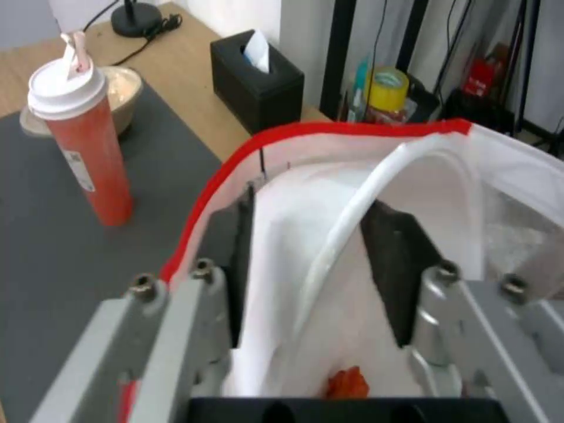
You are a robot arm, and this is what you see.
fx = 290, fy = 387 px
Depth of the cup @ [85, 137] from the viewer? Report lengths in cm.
38 cm
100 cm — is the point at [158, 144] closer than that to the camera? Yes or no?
yes
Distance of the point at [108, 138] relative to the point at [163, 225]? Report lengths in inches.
5 in
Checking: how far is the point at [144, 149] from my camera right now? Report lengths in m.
0.60 m
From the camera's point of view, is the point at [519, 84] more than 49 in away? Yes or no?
yes
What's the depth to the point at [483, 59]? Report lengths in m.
2.21 m
